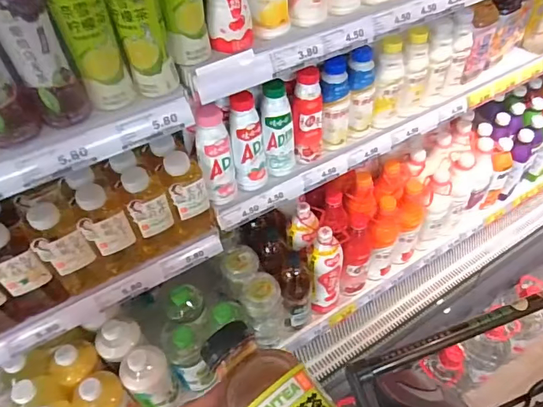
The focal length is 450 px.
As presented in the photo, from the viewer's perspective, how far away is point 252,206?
854 millimetres

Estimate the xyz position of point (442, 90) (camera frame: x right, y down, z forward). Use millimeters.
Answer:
(381, -253, 972)

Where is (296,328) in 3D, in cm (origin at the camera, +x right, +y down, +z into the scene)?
(6.5, 31.4, 112.3)

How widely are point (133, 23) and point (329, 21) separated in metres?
0.302

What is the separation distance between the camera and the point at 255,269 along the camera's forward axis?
3.319ft

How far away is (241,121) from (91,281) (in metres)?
0.378

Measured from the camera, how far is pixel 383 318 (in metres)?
1.201

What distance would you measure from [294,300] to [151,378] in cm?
34.1

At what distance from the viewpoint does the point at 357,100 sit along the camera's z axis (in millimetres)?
894

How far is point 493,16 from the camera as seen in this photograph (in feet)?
3.031

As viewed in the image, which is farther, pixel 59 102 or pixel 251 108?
pixel 251 108

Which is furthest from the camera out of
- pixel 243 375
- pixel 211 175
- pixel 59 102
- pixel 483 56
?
pixel 483 56

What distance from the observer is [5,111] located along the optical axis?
0.524m

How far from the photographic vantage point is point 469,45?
3.046 feet

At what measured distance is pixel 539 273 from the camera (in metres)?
1.487

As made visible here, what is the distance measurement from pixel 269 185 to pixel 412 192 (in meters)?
0.431

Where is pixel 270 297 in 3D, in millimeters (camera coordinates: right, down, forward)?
(-1, 203, 965)

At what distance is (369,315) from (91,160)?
0.872 meters

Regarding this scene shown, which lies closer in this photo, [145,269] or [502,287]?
[145,269]

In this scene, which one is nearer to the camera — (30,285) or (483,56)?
(30,285)

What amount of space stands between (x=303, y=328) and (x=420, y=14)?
30.29 inches

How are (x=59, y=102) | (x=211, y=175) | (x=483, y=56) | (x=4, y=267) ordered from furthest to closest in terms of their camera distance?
(x=483, y=56) > (x=211, y=175) > (x=4, y=267) > (x=59, y=102)

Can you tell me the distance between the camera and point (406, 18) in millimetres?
729
